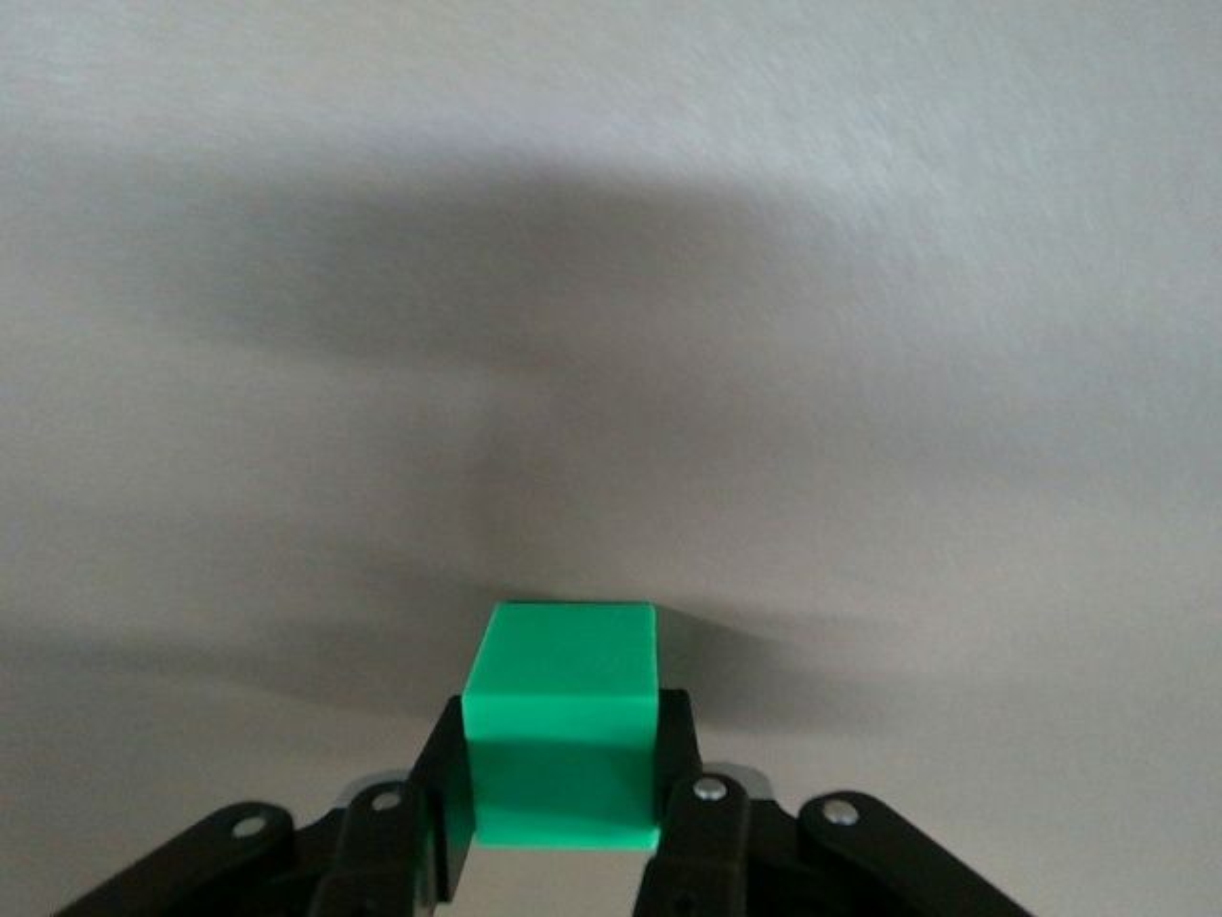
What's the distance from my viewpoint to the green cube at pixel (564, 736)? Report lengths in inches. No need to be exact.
The camera is 5 inches from the green cube at pixel (564, 736).

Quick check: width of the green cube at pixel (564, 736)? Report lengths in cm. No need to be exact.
Close to 3 centimeters.

